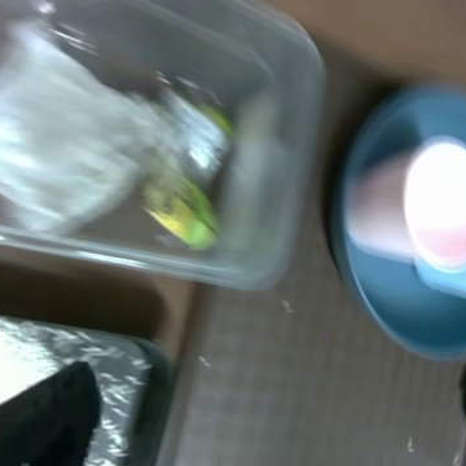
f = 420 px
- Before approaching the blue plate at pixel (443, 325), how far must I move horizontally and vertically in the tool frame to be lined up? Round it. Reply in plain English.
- In the tool frame, pointing the fingers straight at the blue plate at pixel (443, 325) calls for a shift of 0.14 m right and 0.15 m down.
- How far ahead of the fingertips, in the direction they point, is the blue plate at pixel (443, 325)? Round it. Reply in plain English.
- The forward offset of the blue plate at pixel (443, 325) from the gripper's fingertips along the gripper's axis is 0.21 m.
